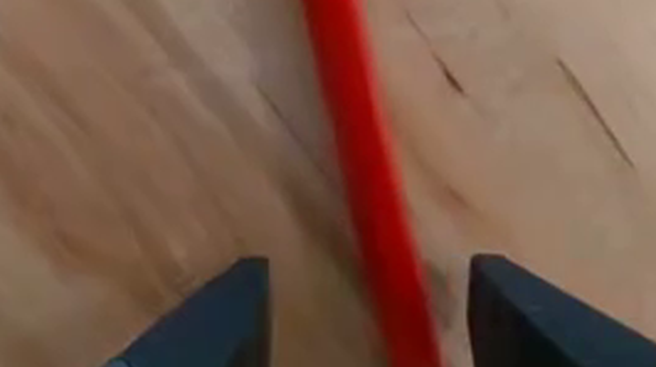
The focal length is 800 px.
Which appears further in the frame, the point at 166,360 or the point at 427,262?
the point at 427,262

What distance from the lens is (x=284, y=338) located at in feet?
0.357

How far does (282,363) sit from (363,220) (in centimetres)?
2.3

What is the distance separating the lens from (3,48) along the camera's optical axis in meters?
0.095

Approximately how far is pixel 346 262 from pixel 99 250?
0.032m

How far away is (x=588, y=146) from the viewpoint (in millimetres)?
110

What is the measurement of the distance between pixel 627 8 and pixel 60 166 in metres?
0.077

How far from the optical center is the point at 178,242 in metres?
0.104

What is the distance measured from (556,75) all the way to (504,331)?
0.036 meters

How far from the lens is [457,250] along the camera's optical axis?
0.110 m

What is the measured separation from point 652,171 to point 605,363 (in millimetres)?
46

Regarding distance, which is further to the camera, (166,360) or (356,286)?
(356,286)

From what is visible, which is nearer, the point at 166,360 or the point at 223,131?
the point at 166,360

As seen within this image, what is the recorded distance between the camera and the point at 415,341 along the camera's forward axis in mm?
110

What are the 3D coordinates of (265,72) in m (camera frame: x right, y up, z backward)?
(-0.008, 0.014, -0.101)

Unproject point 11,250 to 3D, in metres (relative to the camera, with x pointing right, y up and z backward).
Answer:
(-0.040, -0.008, -0.100)

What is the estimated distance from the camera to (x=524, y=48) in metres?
0.106

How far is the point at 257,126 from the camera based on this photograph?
0.335 ft

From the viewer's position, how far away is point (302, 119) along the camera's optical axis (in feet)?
0.338

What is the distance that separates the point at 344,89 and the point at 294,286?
27 mm

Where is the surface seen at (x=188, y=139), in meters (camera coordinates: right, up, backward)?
(-0.018, 0.006, -0.101)
